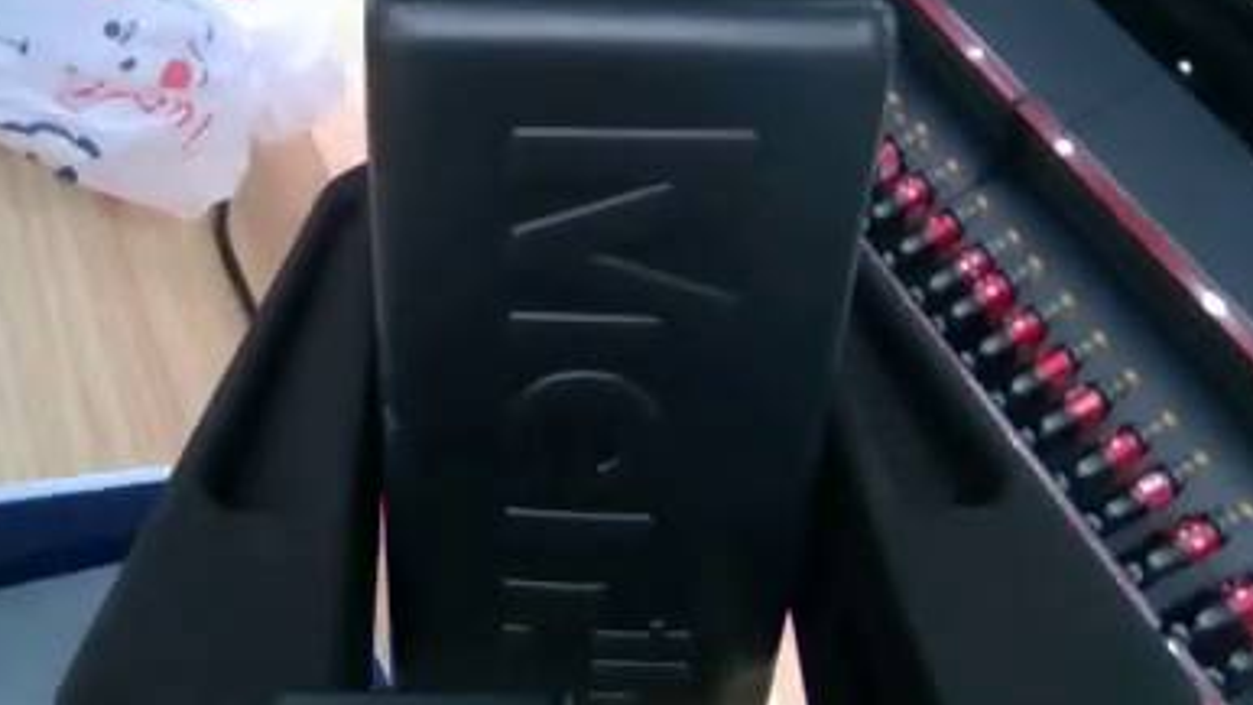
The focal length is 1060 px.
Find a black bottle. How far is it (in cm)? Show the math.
Pixel: (628, 24)
Edge pixels: (374, 206), (865, 206)
Apparent size = 865 − 374 = 491 px
True size ≈ 3.3 cm
Depth = focal length × true size / apparent size = 1060 × 3.3 / 491 = 7.1 cm
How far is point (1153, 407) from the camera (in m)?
1.784
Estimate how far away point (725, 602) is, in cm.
8.8
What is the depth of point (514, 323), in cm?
7.6
